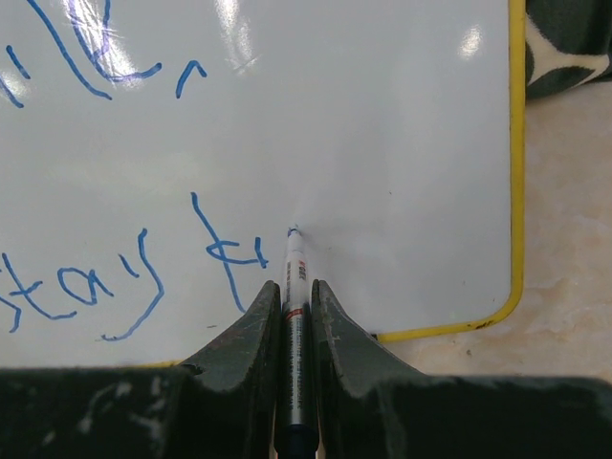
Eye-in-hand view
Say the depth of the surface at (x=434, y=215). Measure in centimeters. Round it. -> 21 centimeters from the camera.
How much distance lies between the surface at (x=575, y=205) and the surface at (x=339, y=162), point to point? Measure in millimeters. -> Around 190 millimeters, point to point.
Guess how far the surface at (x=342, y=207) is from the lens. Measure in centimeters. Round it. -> That's 21 centimeters.
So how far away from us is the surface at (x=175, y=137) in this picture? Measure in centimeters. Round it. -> Approximately 20 centimeters.
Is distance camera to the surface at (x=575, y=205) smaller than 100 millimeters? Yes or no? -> No
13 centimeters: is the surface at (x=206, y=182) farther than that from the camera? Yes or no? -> Yes
